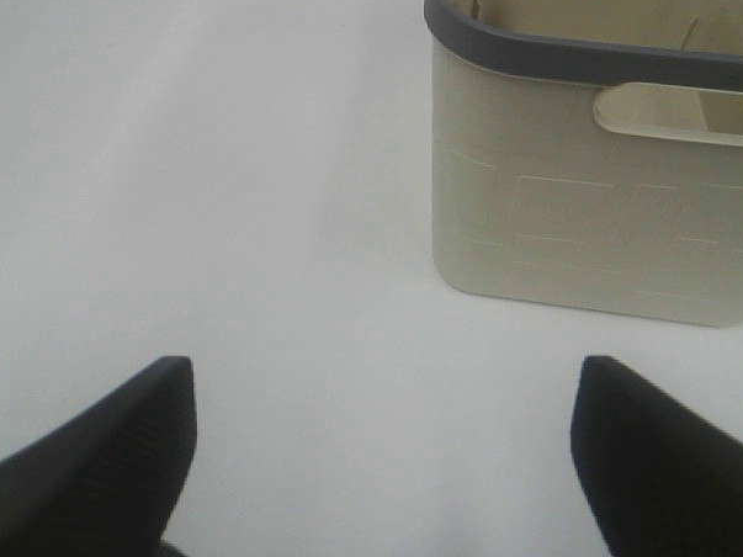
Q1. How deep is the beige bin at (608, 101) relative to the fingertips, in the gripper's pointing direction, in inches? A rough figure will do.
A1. 7 inches

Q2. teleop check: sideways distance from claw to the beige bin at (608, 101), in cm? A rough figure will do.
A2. Right: 10 centimetres

